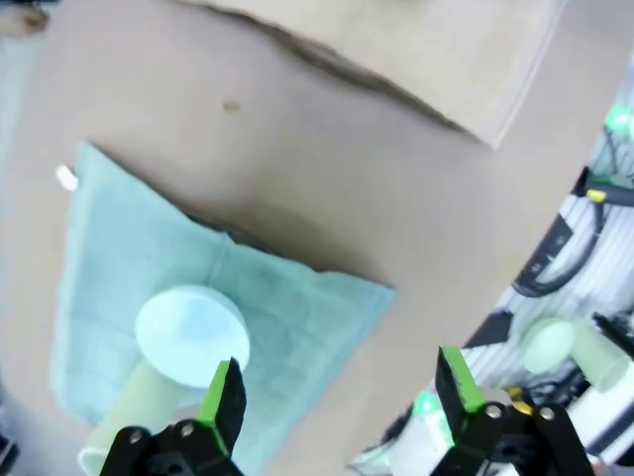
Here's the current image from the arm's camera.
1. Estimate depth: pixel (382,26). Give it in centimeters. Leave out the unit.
27.2
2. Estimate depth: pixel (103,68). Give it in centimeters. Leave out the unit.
26.7
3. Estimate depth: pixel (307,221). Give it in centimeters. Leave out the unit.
34.4
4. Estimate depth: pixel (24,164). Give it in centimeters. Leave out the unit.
28.9
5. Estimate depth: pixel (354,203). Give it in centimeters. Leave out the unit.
34.0
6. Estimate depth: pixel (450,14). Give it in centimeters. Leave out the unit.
26.9
